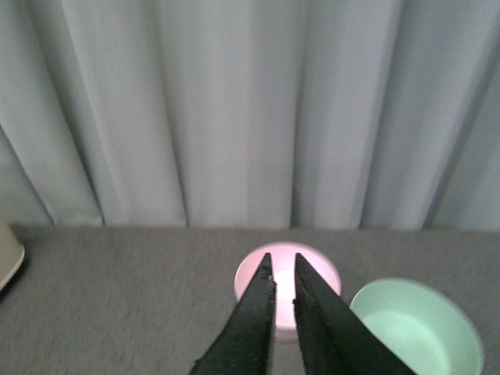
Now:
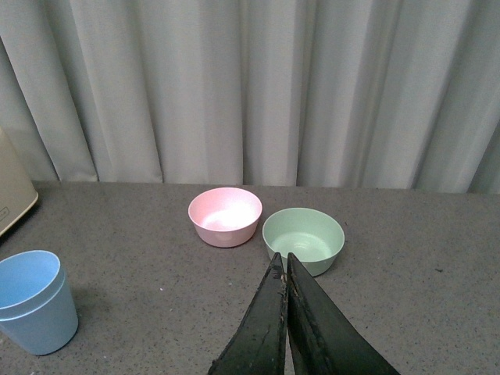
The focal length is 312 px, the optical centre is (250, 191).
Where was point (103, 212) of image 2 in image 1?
[112, 275]
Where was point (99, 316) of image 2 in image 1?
out of view
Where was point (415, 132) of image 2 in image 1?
out of view
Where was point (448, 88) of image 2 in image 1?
out of view
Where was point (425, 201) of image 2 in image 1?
out of view
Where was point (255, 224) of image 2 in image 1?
hidden
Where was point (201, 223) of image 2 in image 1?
hidden
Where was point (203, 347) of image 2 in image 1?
out of view
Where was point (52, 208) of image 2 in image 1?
[43, 270]
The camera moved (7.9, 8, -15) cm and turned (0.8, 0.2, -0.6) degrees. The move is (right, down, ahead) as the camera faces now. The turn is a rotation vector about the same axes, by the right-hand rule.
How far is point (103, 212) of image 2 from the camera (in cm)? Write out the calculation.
Match in image 1: (112, 275)
Lens distortion: small
Corrected for the turn = (112, 275) rotated by (-0.8, -0.2, 0.6) degrees = (109, 278)
Disparity in y = 278 - 212 = 66 px
Pixels from centre = 278 - 191 = 87 px
Depth = (focal length · move down - pixels from centre · move ahead) / disparity = (312 · 8 - 87 · (-15)) / 66 = (2496 - (-1305)) / 66 = 3801 / 66 = 57.6 cm
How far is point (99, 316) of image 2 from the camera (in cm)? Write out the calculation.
Match in image 1: out of view, so can't triangulate
Estimated depth ≈ 38.5 cm
